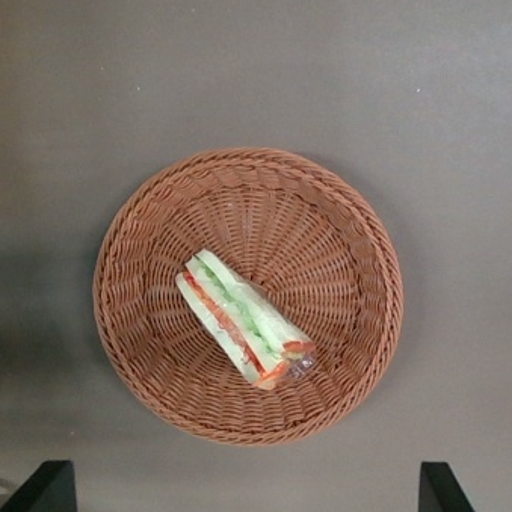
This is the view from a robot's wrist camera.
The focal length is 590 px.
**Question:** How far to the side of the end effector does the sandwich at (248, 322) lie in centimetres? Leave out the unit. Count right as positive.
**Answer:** -2.7

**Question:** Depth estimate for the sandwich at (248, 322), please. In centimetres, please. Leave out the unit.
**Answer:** 51.5

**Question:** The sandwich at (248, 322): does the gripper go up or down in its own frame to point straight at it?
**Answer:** down

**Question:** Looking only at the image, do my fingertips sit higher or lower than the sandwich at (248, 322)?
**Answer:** lower

